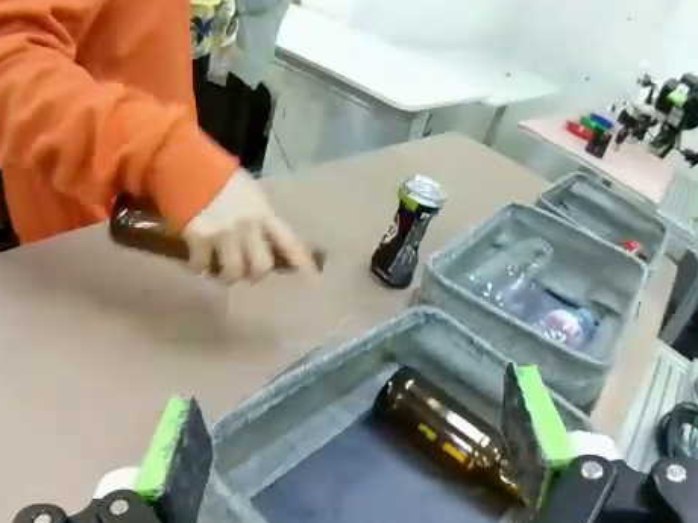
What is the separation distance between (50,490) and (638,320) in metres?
0.797

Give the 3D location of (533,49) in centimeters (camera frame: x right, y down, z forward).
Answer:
(123.8, -140.2, 334.7)

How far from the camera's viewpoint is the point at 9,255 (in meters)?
0.507

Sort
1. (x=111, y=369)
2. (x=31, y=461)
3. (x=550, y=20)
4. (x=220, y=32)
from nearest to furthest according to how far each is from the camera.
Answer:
1. (x=31, y=461)
2. (x=111, y=369)
3. (x=220, y=32)
4. (x=550, y=20)

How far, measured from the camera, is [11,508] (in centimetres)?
30.8

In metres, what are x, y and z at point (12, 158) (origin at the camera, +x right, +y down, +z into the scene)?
(-0.319, -0.097, 0.451)

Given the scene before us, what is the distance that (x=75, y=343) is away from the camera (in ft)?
1.473

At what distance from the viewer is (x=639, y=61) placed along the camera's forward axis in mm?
2933

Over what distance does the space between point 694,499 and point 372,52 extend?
1834 millimetres

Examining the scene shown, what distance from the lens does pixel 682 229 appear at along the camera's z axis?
168.0 cm

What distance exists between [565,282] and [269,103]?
6.370 feet

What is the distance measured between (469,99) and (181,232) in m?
1.365

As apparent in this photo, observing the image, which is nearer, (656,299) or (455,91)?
(656,299)

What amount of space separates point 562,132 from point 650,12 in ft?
5.151

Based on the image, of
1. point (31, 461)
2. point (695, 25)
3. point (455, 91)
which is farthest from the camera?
point (695, 25)

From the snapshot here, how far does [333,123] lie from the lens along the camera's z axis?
2.255 meters

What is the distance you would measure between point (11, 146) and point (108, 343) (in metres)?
0.209

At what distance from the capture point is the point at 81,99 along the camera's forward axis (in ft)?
1.454

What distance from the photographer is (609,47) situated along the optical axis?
3.027m

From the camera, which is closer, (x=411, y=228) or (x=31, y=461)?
(x=31, y=461)

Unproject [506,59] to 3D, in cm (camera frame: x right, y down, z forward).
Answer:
(98.1, -124.0, 316.6)

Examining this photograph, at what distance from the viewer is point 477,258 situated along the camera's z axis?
0.705 m

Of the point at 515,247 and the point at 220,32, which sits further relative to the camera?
the point at 220,32
